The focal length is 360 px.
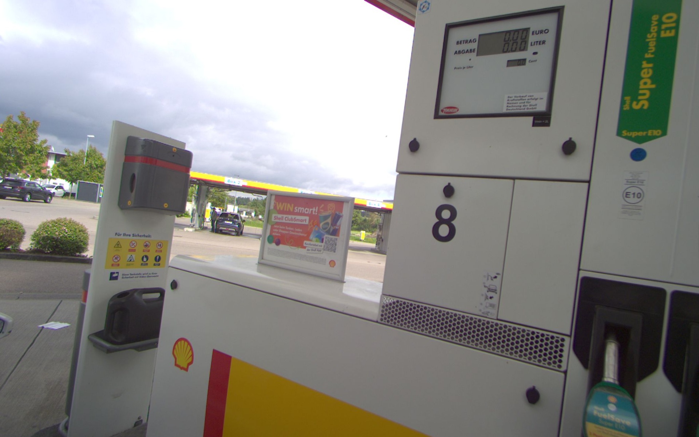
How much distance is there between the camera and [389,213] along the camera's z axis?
29.0 m

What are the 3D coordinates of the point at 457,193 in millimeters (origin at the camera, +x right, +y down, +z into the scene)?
(9359, -2931, 31650)

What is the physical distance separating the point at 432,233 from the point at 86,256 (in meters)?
22.2

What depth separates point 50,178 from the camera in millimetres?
62222

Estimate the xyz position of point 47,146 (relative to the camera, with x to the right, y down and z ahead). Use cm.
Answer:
(-2937, -760, 3479)

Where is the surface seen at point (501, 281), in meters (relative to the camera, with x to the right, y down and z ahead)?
(8.17, 2.77, 19.45)

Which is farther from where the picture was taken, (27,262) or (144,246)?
(144,246)

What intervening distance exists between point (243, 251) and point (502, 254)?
19.9 meters

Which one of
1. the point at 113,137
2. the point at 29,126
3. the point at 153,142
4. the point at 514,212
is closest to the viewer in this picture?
the point at 113,137

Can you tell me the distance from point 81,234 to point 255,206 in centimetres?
897

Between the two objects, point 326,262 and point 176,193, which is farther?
point 326,262

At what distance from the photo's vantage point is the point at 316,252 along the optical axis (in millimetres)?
21955

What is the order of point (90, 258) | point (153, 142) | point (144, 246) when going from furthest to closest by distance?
1. point (144, 246)
2. point (90, 258)
3. point (153, 142)

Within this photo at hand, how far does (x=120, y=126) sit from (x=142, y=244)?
14152mm

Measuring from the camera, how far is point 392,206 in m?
26.1

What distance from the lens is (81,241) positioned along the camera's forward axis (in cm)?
823

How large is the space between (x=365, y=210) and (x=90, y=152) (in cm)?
4097

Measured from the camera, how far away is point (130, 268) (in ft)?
26.6

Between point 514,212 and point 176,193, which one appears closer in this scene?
point 176,193

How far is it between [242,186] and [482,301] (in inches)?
820

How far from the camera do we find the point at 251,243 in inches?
843

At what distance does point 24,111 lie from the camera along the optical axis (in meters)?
33.3

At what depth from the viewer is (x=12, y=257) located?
739 cm
